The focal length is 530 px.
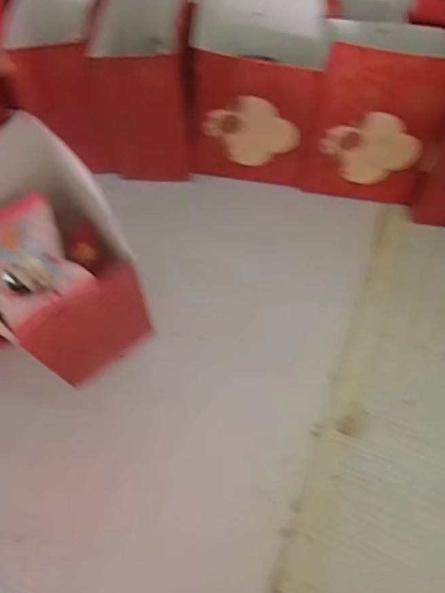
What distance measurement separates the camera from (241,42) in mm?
457

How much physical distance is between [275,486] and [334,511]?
0.040m

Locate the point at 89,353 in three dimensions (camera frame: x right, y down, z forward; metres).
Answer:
(-0.077, 0.033, 0.308)

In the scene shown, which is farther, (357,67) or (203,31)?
(203,31)

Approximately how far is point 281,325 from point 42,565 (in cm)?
23.8

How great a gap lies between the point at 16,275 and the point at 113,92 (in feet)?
0.671

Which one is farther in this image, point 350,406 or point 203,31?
point 203,31

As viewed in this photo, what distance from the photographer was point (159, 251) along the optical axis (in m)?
0.447

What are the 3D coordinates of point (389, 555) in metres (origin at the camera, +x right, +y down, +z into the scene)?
(0.102, 0.159, 0.329)

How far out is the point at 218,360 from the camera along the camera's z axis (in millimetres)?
408

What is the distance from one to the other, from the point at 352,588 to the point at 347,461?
7.7cm

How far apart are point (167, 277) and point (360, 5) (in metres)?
0.303

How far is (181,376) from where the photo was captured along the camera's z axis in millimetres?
397

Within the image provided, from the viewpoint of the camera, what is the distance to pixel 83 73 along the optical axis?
40.6cm

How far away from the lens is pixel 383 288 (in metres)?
0.441

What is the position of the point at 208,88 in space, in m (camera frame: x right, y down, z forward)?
(-0.011, -0.169, 0.430)

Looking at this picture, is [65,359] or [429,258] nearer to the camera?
[65,359]

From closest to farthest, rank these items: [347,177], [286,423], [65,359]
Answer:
[65,359]
[286,423]
[347,177]

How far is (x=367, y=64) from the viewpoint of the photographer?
1.281 feet

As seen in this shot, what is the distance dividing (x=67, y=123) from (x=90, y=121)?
0.020 meters

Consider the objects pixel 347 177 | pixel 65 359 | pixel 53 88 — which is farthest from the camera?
pixel 347 177

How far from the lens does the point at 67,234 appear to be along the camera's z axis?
1.093 feet

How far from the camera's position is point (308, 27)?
0.437m
